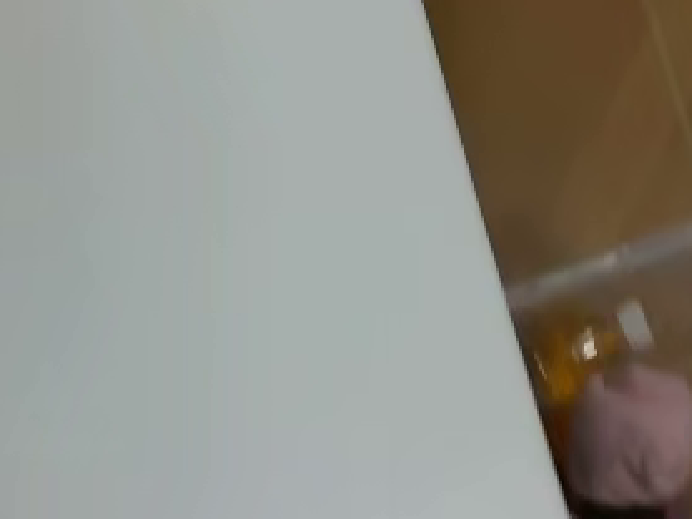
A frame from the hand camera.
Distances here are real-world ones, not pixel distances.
The spot at pixel [134, 512] and the spot at pixel [455, 216]: distance? Roughly is fine.
About 0.11m.
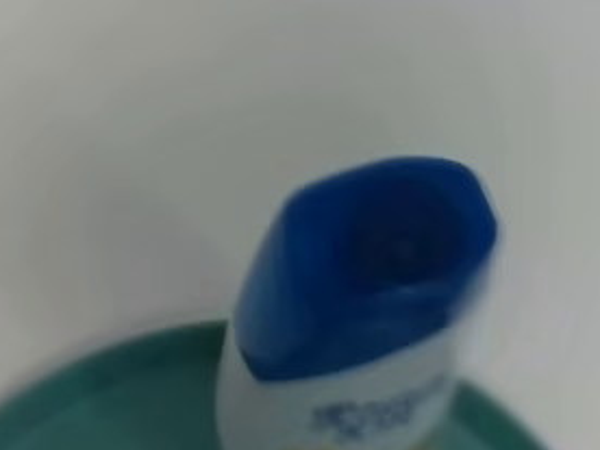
The spot at pixel [114, 53] and the spot at pixel [229, 248]: distance? Roughly is fine.
About 0.09m.
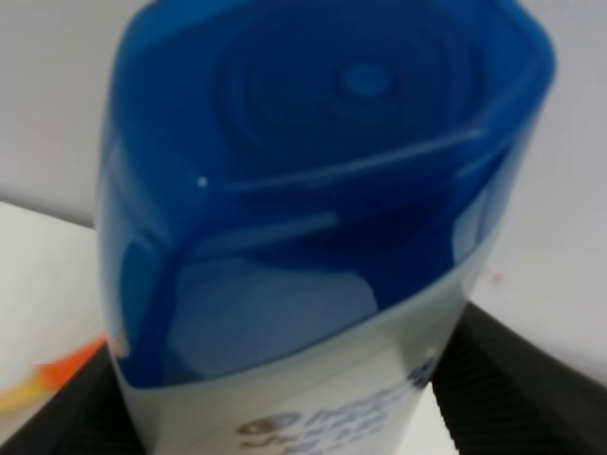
The spot at pixel [593, 261] and the spot at pixel [35, 371]: distance? Roughly is fine.
About 0.30m.
